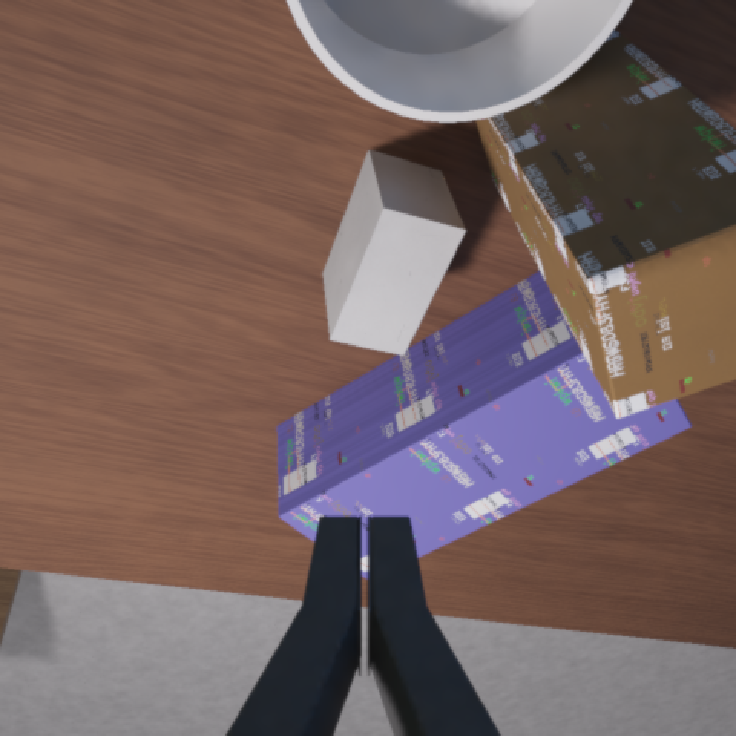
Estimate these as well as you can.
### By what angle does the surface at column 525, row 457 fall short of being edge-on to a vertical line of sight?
90°

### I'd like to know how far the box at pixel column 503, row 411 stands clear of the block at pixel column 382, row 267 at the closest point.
4.3 cm

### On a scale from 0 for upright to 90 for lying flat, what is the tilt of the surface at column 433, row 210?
0°

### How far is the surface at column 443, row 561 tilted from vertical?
90°

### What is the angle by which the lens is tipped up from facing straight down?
42°

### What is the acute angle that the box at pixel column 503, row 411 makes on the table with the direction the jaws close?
35°

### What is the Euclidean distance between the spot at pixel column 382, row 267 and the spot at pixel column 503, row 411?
10.5 cm

